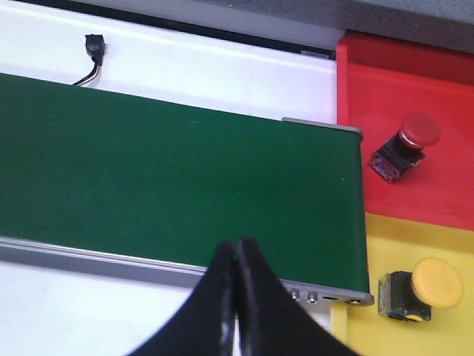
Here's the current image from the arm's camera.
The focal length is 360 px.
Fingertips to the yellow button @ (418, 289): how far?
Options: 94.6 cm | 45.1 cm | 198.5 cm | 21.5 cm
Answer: 21.5 cm
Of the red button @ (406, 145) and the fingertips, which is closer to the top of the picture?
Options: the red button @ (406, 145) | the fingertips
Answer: the red button @ (406, 145)
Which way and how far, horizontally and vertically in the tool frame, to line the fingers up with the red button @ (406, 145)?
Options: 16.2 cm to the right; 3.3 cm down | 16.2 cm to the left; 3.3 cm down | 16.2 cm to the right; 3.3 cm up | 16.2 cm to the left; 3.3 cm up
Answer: 16.2 cm to the right; 3.3 cm down
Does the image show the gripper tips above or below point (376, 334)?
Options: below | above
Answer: above
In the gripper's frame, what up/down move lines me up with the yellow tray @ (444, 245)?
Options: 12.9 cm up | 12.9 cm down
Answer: 12.9 cm down
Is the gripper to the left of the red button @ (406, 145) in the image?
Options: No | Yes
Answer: Yes
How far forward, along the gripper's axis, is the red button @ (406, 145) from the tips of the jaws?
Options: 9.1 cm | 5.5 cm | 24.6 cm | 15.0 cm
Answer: 24.6 cm
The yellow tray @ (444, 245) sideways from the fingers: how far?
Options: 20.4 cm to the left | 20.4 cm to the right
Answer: 20.4 cm to the right
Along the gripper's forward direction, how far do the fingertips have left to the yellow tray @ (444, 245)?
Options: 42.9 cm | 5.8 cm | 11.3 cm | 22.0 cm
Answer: 22.0 cm
